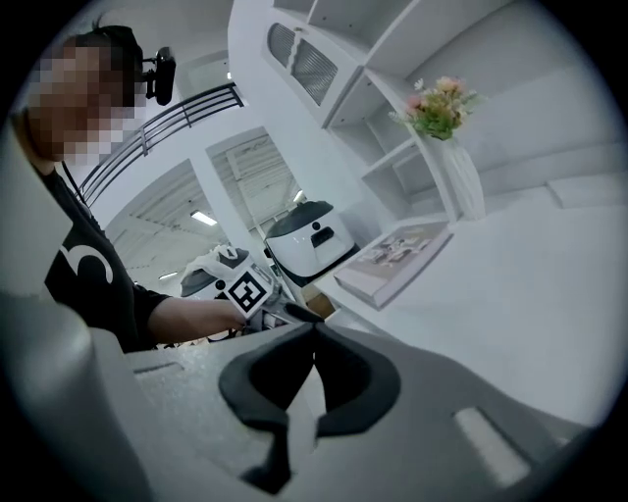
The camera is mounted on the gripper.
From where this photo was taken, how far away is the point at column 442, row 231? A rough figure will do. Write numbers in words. twenty-seven centimetres
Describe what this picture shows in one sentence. A fisheye view past a black gripper shows a person in a dark shirt on the left, and a white surface with a book and a vase of flowers beside white shelves on the right.
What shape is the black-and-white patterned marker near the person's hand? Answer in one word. Square
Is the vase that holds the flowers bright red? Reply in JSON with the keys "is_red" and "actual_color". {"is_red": false, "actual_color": "white"}
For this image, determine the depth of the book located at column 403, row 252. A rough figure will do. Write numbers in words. twenty-nine centimetres
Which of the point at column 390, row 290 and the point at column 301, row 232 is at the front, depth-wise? the point at column 390, row 290
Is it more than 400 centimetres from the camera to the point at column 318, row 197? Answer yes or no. no
